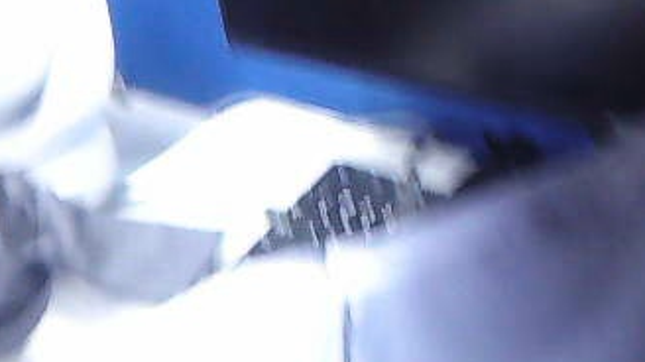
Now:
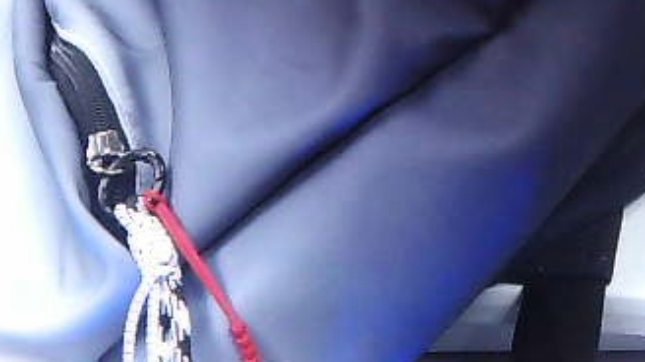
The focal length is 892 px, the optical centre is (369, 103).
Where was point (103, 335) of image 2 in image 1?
out of view
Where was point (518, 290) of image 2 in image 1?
out of view
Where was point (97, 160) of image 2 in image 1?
out of view
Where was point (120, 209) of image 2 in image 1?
out of view
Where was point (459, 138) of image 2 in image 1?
out of view
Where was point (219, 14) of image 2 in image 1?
out of view
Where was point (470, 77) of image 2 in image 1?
out of view
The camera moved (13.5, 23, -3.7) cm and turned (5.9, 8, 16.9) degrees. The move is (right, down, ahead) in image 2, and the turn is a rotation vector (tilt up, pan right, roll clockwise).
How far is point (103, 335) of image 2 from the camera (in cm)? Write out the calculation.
Match in image 1: out of view, so can't triangulate
Estimated depth ≈ 26.0 cm
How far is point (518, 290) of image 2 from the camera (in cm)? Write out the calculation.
Match in image 1: out of view, so can't triangulate
Estimated depth ≈ 29.9 cm
